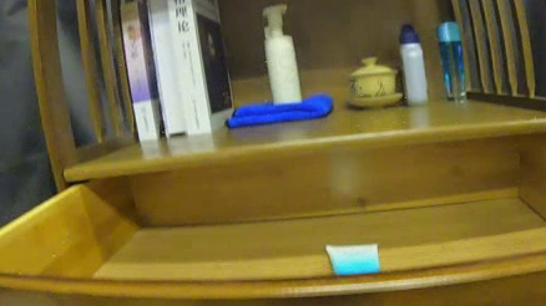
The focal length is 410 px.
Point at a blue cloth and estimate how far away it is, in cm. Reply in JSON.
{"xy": [316, 106], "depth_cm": 54.0}
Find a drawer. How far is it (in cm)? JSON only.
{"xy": [542, 295], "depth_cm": 12.0}
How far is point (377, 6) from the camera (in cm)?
61.3
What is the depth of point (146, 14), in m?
0.527
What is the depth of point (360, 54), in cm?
64.8
